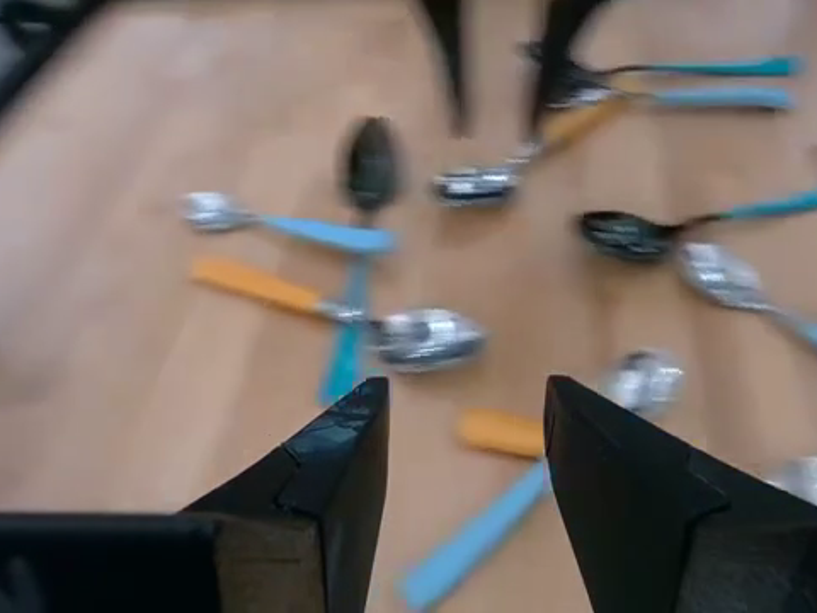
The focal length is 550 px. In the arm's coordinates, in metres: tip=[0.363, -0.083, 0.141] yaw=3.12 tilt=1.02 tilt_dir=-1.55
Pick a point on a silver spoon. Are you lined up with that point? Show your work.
Silver spoon: at (719, 273)
Spot straight below the gripper: (462, 575)
Error right in the image ≈ 0.143 m
Error up in the image ≈ 0.142 m
Image right, in the arm's axes = (cos(yaw), sin(yaw)) = (cos(3.12), sin(3.12)) = (-1.000, 0.022)
Image up, in the arm's axes = (-sin(yaw), cos(yaw)) = (-0.022, -1.000)
Move = error right × image right + error up × image up = 0.143 × (-1.000, 0.022) + 0.142 × (-0.022, -1.000) = (-0.146, -0.139) m
Goal = tip + move = (0.363, -0.083) + (-0.146, -0.139) = (0.217, -0.222) m
Distance to move = √((-0.146)² + (-0.139)²) = 0.202 m
Lined up (within 0.02 m)? 0.202 ≥ 0.02, so no
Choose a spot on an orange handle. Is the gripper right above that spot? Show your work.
Orange handle: at (227, 274)
Spot straight below the gripper: (462, 575)
Error right in the image ≈ -0.133 m
Error up in the image ≈ 0.170 m
Image right, in the arm's axes = (cos(yaw), sin(yaw)) = (cos(3.12), sin(3.12)) = (-1.000, 0.022)
Image up, in the arm's axes = (-sin(yaw), cos(yaw)) = (-0.022, -1.000)
Move = error right × image right + error up × image up = -0.133 × (-1.000, 0.022) + 0.170 × (-0.022, -1.000) = (0.129, -0.173) m
Goal = tip + move = (0.363, -0.083) + (0.129, -0.173) = (0.492, -0.256) m
Distance to move = √(0.129² + (-0.173)²) = 0.216 m
Lined up (within 0.02 m)? 0.216 ≥ 0.02, so no
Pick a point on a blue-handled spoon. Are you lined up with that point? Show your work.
Blue-handled spoon: at (632, 239)
Spot straight below the gripper: (462, 575)
Error right in the image ≈ 0.100 m
Error up in the image ≈ 0.163 m
Image right, in the arm's axes = (cos(yaw), sin(yaw)) = (cos(3.12), sin(3.12)) = (-1.000, 0.022)
Image up, in the arm's axes = (-sin(yaw), cos(yaw)) = (-0.022, -1.000)
Move = error right × image right + error up × image up = 0.100 × (-1.000, 0.022) + 0.163 × (-0.022, -1.000) = (-0.104, -0.161) m
Goal = tip + move = (0.363, -0.083) + (-0.104, -0.161) = (0.259, -0.244) m
Distance to move = √((-0.104)² + (-0.161)²) = 0.192 m
Lined up (within 0.02 m)? 0.192 ≥ 0.02, so no
